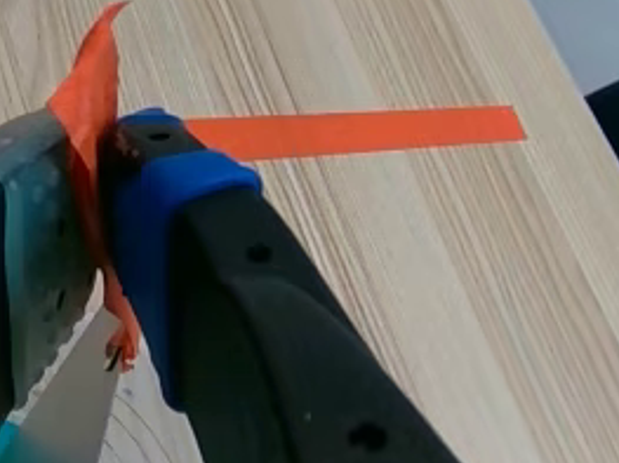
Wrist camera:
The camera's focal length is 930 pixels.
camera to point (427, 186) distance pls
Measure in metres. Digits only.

0.422

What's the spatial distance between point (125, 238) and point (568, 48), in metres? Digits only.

1.107

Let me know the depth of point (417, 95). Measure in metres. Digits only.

0.447

